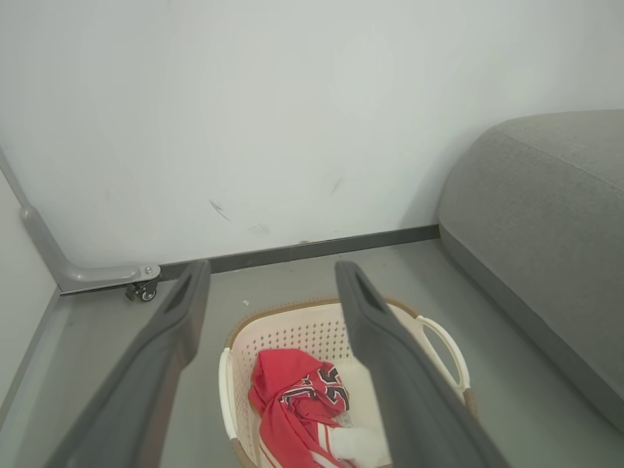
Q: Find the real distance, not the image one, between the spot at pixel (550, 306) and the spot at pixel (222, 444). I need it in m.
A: 0.531 meters
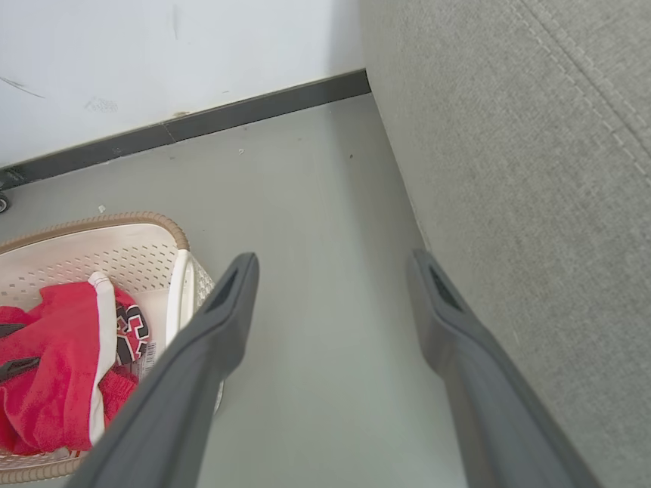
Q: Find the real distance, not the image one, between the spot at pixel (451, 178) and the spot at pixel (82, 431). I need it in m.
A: 0.361 meters
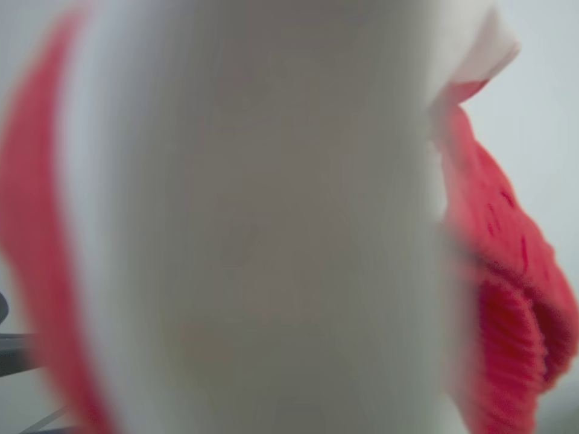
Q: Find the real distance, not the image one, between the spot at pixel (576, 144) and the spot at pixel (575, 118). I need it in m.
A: 0.036 meters
